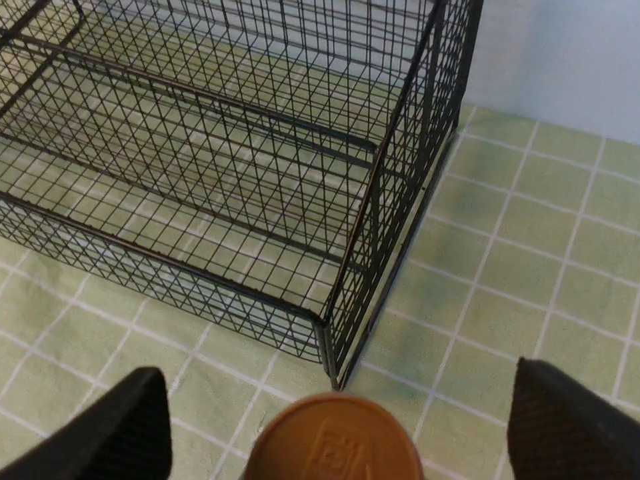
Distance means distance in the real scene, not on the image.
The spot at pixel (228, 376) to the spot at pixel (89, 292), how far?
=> 12.3 centimeters.
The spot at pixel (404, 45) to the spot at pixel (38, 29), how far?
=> 34.4 centimeters.
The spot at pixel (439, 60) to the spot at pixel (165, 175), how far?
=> 23.4 centimeters.
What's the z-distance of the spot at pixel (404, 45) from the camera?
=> 45.2 centimeters.
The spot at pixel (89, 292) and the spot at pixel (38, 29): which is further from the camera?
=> The spot at pixel (38, 29).
